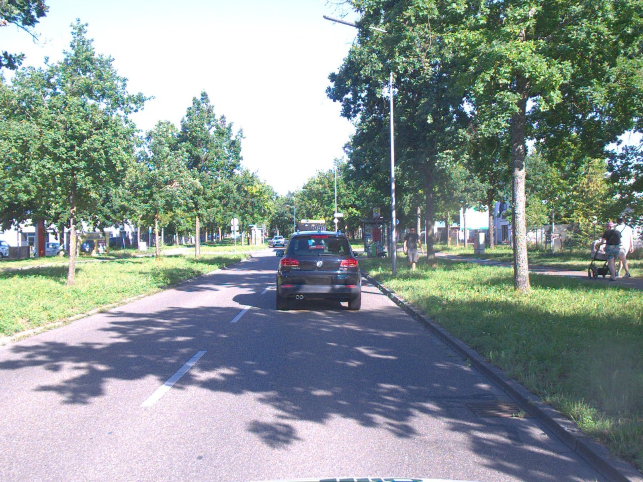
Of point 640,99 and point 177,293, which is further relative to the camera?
point 177,293

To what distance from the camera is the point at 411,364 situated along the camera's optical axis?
8023 mm

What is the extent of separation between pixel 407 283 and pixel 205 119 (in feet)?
92.6

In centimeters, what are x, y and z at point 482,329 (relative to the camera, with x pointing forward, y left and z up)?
(977, -243, -128)

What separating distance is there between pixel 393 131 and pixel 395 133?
2.67 m

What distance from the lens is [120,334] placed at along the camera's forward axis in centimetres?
1103

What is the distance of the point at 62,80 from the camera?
2098 centimetres

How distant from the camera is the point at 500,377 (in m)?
6.98

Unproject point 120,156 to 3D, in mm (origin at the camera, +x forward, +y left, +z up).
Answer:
(19635, 6033, 2420)

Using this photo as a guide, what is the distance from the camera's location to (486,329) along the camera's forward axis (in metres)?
9.67

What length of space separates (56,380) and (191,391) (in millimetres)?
1910

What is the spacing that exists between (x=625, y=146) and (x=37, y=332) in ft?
73.6

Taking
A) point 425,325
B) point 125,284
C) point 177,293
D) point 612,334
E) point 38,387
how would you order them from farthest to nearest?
point 125,284 → point 177,293 → point 425,325 → point 612,334 → point 38,387

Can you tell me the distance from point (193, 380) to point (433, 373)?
270cm

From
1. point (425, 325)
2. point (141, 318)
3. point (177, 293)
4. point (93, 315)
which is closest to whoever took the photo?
point (425, 325)

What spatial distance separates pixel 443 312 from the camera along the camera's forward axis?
1162 cm

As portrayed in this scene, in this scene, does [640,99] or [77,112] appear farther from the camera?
[77,112]

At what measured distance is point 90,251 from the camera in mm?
53714

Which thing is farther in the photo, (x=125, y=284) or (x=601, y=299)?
(x=125, y=284)

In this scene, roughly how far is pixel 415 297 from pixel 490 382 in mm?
7771

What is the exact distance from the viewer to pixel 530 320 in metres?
10.5

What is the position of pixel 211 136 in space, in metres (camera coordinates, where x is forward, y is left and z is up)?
(44.55, 7.50, 6.83)

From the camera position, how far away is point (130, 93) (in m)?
22.7
